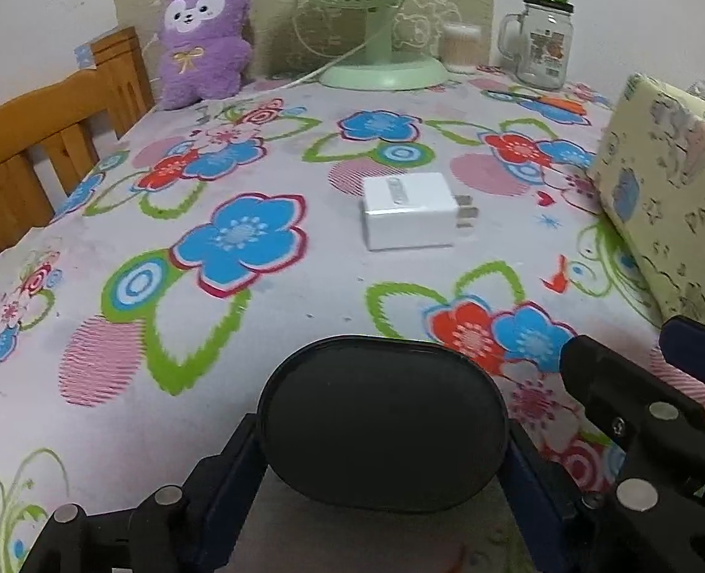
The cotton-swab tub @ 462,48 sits 461 millimeters from the camera.
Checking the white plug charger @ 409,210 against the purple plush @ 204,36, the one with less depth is the white plug charger.
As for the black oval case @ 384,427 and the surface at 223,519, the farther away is the black oval case @ 384,427.
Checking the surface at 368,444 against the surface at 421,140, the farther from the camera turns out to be the surface at 421,140.
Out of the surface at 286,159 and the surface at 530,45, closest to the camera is the surface at 286,159.
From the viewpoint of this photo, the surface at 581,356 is 94 millimeters away.
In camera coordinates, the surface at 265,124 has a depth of 352 millimeters.
